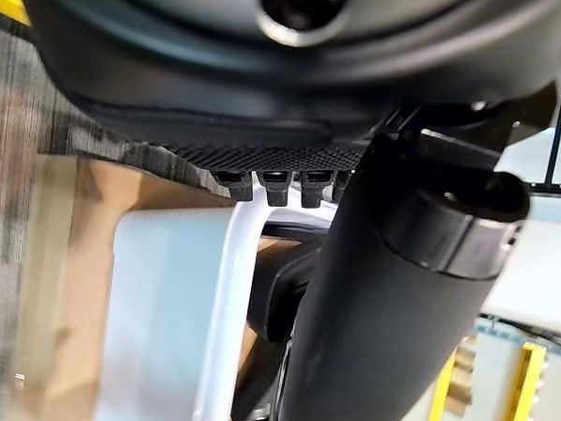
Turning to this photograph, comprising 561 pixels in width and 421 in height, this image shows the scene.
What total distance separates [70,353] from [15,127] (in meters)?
0.37

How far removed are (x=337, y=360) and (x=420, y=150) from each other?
58 mm

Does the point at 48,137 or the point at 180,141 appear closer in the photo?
the point at 180,141

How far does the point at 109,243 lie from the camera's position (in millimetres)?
473

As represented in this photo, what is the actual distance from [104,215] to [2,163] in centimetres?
18.5

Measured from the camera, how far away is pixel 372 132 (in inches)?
2.42

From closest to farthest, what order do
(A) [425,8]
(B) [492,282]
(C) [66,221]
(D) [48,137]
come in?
(A) [425,8], (B) [492,282], (C) [66,221], (D) [48,137]

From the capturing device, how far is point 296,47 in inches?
1.89

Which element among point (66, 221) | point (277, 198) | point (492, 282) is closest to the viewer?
point (492, 282)

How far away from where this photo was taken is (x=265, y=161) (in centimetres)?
9.3

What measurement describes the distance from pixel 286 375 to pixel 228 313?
190 mm

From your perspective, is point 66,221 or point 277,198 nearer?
point 277,198

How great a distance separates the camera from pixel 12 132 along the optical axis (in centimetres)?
48.3

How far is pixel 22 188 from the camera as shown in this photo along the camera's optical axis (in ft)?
1.65

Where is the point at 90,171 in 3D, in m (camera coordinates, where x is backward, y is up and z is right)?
(-0.443, 0.056, -0.279)

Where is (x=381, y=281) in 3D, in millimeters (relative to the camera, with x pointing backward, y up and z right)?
(-65, -17, 24)

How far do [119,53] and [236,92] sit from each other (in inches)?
0.78

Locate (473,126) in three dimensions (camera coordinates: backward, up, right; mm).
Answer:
(-53, 16, 37)

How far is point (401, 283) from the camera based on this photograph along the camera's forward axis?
6.2cm

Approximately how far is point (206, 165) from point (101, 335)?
508mm

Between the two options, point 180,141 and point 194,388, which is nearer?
point 180,141

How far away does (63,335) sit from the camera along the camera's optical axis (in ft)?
1.44

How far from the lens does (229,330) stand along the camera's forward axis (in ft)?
0.90
